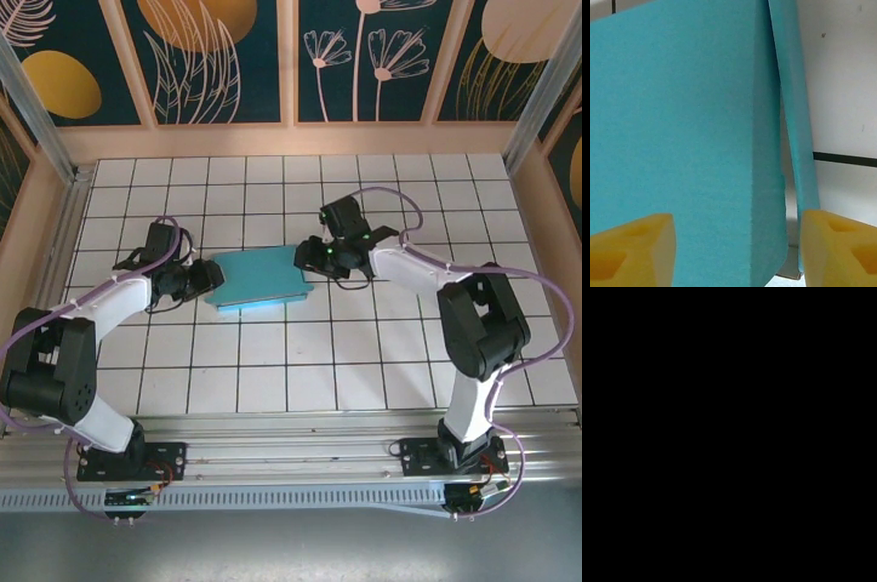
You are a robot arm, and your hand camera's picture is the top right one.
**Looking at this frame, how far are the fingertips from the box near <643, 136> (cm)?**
About 8.6 cm

